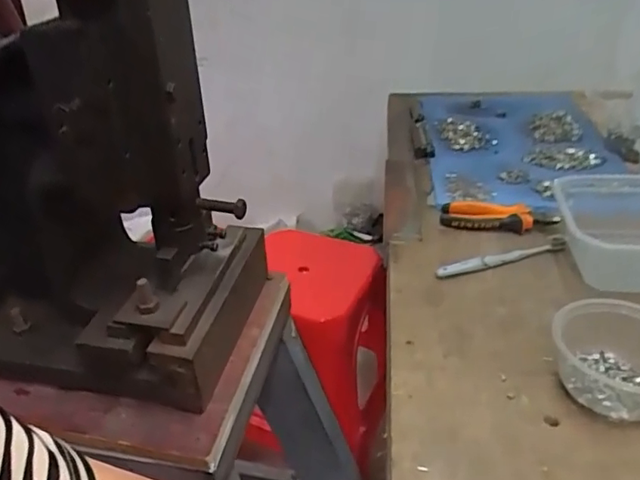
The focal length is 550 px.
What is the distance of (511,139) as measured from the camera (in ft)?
3.133

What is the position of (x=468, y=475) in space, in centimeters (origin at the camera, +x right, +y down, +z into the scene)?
(11.8, 18.8, 44.0)

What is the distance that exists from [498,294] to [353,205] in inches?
40.93

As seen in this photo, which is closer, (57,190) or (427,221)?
(57,190)

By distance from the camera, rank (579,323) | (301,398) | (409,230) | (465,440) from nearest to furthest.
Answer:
(465,440) < (579,323) < (409,230) < (301,398)

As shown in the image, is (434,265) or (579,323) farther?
(434,265)

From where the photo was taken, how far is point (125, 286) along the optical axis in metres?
0.576

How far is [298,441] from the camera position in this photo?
2.929 ft

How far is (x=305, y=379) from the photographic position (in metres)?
0.822

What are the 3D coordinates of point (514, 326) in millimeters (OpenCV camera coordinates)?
(205, 91, 585)

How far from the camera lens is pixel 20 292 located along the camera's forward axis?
60.7 centimetres

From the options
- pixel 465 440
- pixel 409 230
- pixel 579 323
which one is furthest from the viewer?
pixel 409 230

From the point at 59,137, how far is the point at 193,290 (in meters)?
0.207

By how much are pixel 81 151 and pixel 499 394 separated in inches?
16.71

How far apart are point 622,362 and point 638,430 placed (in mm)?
71

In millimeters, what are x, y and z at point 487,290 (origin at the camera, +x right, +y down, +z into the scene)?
(193, 58, 637)

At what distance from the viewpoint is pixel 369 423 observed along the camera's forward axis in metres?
1.145

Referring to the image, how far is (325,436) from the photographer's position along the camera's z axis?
87.3cm

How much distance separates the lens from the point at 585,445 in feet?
1.512

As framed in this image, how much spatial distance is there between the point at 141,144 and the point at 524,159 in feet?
2.113

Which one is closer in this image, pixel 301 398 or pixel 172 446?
pixel 172 446

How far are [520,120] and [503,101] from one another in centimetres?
7.7

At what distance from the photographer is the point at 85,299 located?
583mm
